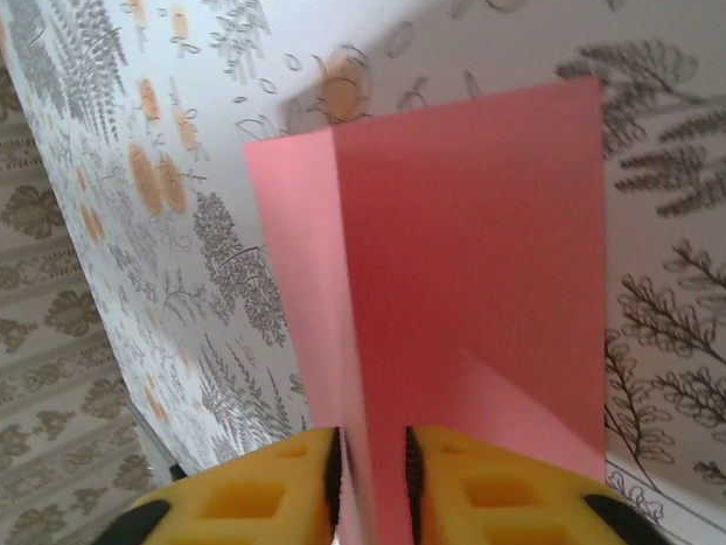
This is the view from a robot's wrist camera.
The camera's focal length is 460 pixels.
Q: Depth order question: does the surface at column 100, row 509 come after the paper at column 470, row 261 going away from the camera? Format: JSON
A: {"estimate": true}
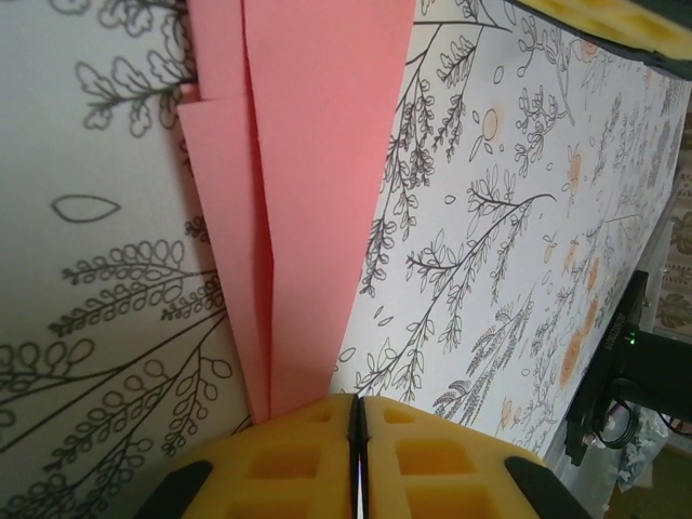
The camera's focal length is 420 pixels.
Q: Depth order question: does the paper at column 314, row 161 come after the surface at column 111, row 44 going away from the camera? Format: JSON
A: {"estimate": true}
